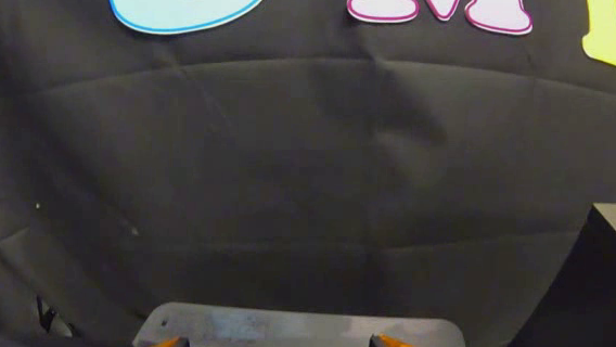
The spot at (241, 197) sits 0.639 m from the camera.
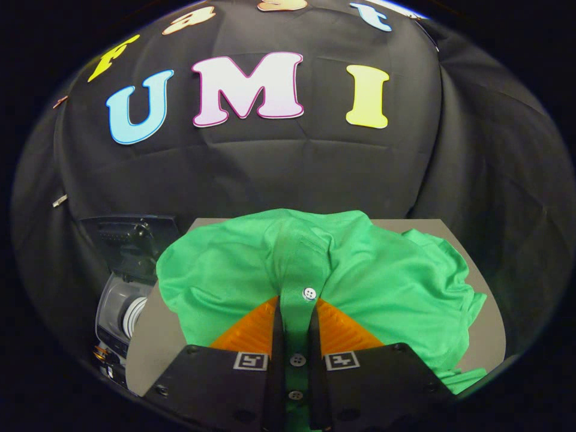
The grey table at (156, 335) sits 0.115 m from the camera.
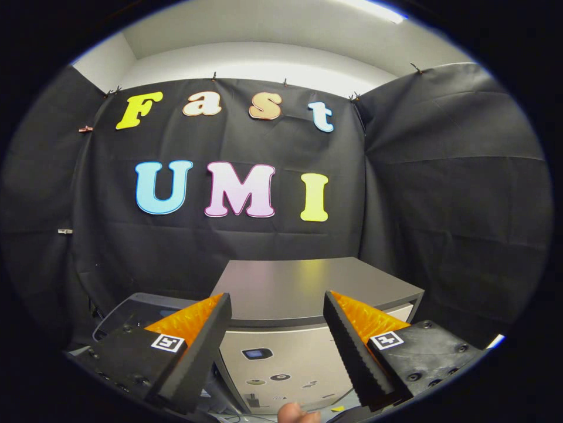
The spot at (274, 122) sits 1.035 m from the camera.
